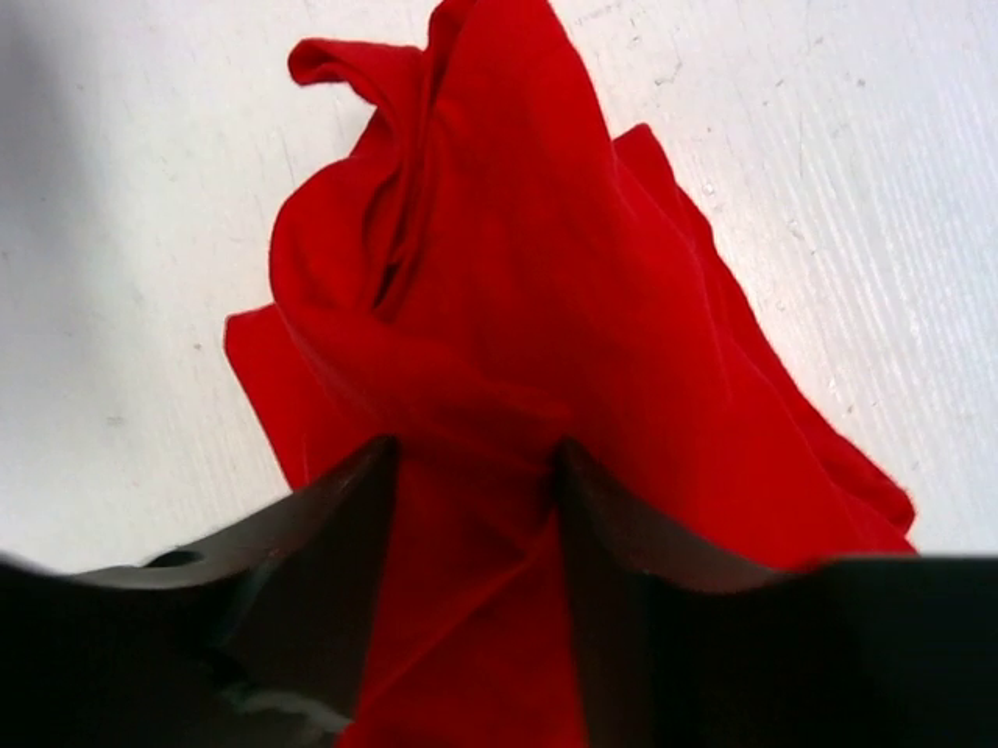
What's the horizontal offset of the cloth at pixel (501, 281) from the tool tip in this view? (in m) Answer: Right: 0.007 metres
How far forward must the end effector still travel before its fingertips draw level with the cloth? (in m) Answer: Roughly 0.036 metres
